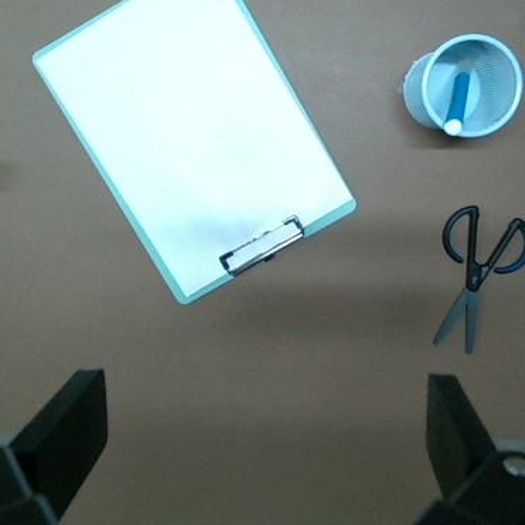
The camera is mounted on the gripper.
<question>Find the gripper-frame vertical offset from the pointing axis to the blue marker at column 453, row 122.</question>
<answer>up: 3.1 in</answer>
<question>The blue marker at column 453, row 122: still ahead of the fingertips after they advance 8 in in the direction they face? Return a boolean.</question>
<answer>true</answer>
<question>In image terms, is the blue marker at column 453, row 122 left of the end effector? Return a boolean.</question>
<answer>false</answer>
